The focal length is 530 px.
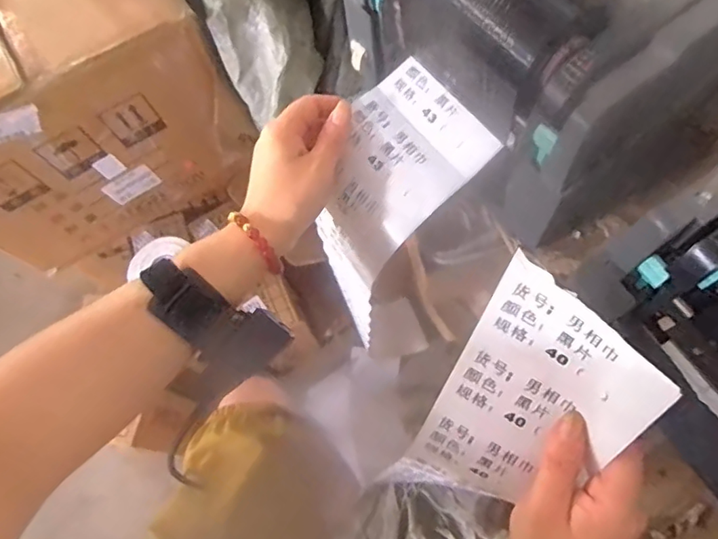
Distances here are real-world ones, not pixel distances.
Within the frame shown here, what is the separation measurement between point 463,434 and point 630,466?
9.7cm

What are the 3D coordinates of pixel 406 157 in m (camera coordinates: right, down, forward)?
(0.035, -0.081, 0.382)

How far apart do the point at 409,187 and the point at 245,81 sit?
16.09 inches

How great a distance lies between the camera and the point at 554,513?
28.8 centimetres

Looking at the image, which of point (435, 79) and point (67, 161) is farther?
point (67, 161)

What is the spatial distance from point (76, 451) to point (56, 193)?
0.535m

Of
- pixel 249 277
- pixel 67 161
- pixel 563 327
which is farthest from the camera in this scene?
pixel 67 161

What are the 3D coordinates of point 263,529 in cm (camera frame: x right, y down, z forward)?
(-10.1, 27.8, 57.6)

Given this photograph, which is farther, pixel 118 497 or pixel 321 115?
pixel 118 497

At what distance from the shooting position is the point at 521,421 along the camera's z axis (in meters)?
0.317

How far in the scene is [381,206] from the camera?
1.276 feet

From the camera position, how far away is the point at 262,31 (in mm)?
651

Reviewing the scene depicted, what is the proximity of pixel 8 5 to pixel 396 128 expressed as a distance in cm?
59.7

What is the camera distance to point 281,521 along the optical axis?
603 mm

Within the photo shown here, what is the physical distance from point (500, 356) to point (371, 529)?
0.859 metres

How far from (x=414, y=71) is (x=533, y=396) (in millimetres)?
248

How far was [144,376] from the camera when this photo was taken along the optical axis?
1.131ft

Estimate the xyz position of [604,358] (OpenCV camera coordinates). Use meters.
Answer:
(0.126, 0.045, 0.267)

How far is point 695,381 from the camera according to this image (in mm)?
293

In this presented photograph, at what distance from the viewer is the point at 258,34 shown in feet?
2.144

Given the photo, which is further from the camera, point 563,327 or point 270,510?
point 270,510

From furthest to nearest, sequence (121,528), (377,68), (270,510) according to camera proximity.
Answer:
(121,528) → (270,510) → (377,68)

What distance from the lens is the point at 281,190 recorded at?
0.357 m
